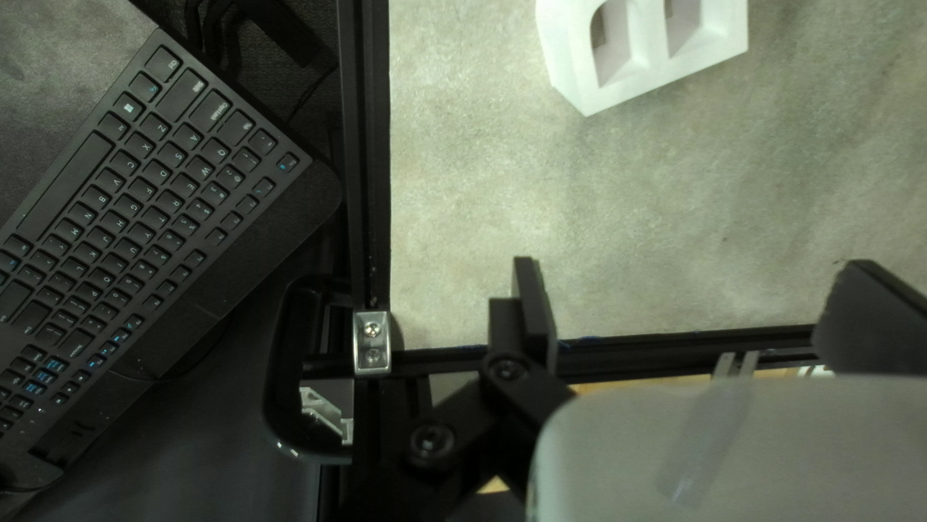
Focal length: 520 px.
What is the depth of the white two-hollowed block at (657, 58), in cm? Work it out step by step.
Actual size ≈ 6.8 cm
Edge pixels: (545, 58), (729, 58)
Apparent size = 729 − 545 = 184 px
Distance from the camera = focal length × actual size / apparent size = 520 × 6.8 / 184 = 19.2 cm
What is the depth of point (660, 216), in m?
0.275
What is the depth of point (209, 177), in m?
0.385
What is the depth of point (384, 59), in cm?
20.8
